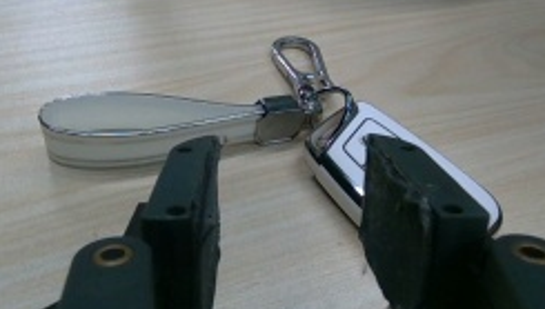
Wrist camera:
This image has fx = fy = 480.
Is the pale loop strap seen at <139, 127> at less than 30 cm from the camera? Yes.
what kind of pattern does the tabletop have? it has a light wood grain pattern.
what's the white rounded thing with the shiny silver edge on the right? it looks like a car key fob in a white and silver case.
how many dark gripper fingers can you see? there are two dark gripper fingers.
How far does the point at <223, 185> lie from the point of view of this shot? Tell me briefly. About 16.2 cm.
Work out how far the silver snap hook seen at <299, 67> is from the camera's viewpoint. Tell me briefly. 21.2 cm, roughly.
